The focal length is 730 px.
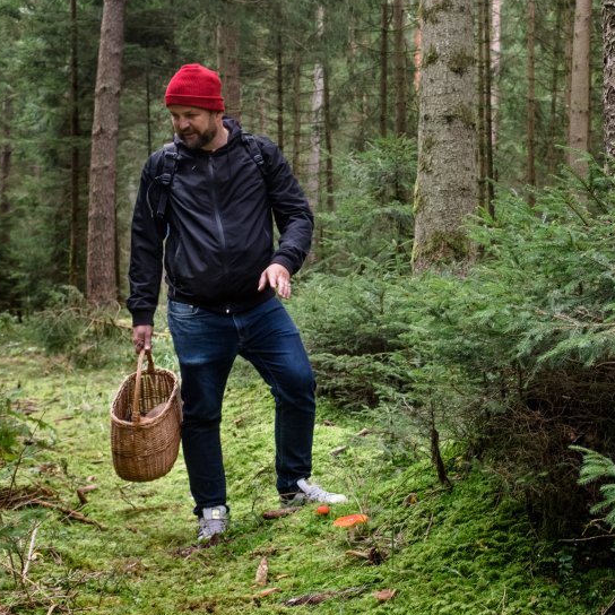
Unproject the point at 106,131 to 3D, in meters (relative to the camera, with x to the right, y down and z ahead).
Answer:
(-3.63, -3.18, 13.23)

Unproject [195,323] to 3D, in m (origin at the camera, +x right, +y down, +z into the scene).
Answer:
(-0.63, 0.09, 4.08)

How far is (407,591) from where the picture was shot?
2.86m

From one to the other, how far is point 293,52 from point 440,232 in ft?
49.9

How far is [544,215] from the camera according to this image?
3130 mm

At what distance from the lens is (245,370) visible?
7.63 meters

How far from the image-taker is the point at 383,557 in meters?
3.20

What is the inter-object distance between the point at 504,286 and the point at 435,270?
278cm

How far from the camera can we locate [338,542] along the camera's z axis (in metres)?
3.53

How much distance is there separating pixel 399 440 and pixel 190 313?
1395mm

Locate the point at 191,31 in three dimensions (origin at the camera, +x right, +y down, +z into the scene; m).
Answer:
(-2.56, -6.10, 16.10)

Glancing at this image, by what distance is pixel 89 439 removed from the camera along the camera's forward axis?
22.4ft

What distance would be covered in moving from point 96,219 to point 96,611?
35.9 feet

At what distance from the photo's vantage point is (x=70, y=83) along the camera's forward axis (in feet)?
57.8

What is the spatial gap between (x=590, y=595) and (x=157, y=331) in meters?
9.91

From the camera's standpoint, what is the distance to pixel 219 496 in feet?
14.0

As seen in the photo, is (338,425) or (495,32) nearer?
(338,425)

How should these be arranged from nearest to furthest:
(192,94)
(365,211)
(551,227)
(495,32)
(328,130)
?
(551,227) → (192,94) → (365,211) → (328,130) → (495,32)

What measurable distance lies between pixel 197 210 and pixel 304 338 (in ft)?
9.07

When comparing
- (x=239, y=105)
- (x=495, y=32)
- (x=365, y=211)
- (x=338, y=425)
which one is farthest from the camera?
(x=495, y=32)

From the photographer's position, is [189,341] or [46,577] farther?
[189,341]

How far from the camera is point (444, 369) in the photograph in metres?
3.19

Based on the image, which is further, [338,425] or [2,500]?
[338,425]
